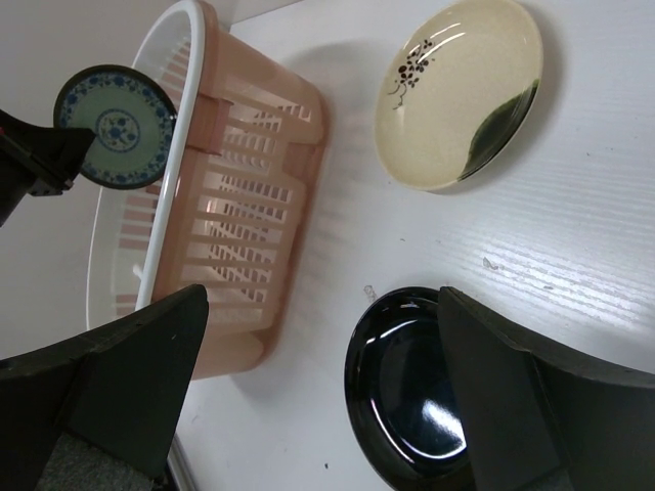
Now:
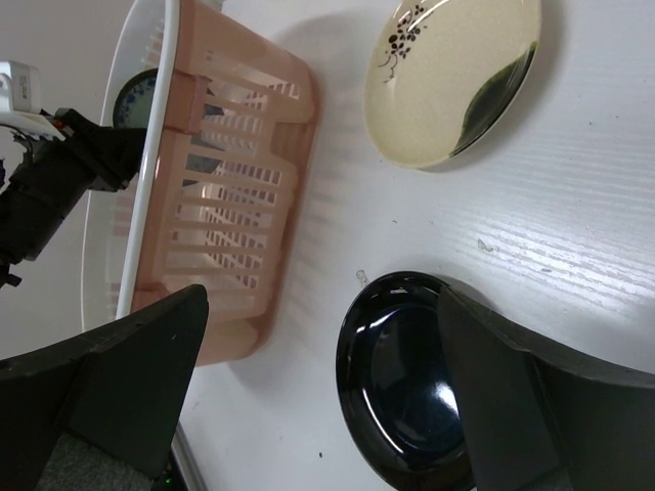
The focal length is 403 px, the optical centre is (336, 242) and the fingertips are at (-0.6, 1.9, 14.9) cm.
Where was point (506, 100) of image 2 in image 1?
[511, 131]
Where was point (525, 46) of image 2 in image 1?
[528, 83]
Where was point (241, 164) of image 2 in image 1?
[248, 181]
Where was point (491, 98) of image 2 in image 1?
[497, 128]
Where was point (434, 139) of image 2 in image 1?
[442, 164]
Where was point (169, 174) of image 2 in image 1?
[188, 191]
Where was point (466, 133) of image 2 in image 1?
[472, 159]
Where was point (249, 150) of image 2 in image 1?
[261, 169]
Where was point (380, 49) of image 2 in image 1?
[390, 78]
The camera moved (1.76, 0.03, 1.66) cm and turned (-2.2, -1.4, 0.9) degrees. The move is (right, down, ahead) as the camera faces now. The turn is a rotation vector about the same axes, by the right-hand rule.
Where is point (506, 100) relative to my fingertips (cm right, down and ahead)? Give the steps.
Same point in image 1: (511, 131)
Lens distortion: small
Corrected for the turn = (511, 131) rotated by (2.2, 1.4, -0.9) degrees = (523, 110)
Shift in x = 523 − 506 = 17 px
Pixels from centre = 523 − 336 = 187 px
Depth = (focal length × move right − pixels from centre × move ahead) / shift = (403 × 1.76 − 187 × 1.66) / 17 = (709.28 − 310.42) / 17 = 398.86 / 17 = 23.5 cm
Right of the camera = (x − centre x) × depth / focal length = (506 − 336) × 23.5 / 403 = 9.9 cm
Down from the camera = (y − centre y) × depth / focal length = (100 − 242) × 23.5 / 403 = -8.3 cm
Offset = (right, down, depth) − fingertips = (9.9, -8.3, 23.5) − (-0.6, 1.9, 14.9) = (10.5, -10.2, 8.6) cm
Would closing now pinch that exact spot? no
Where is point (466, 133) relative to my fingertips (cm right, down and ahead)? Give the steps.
Same point in image 1: (472, 159)
Lens distortion: small
Corrected for the turn = (472, 159) rotated by (2.2, 1.4, -0.9) degrees = (483, 140)
Shift in x = 483 − 466 = 17 px
Pixels from centre = 483 − 336 = 147 px
Depth = (focal length × move right − pixels from centre × move ahead) / shift = (403 × 1.76 − 147 × 1.66) / 17 = (709.28 − 244.02) / 17 = 465.26 / 17 = 27.4 cm
Right of the camera = (x − centre x) × depth / focal length = (466 − 336) × 27.4 / 403 = 8.8 cm
Down from the camera = (y − centre y) × depth / focal length = (133 − 242) × 27.4 / 403 = -7.4 cm
Offset = (right, down, depth) − fingertips = (8.8, -7.4, 27.4) − (-0.6, 1.9, 14.9) = (9.4, -9.3, 12.5) cm
Would closing now pinch that exact spot? no
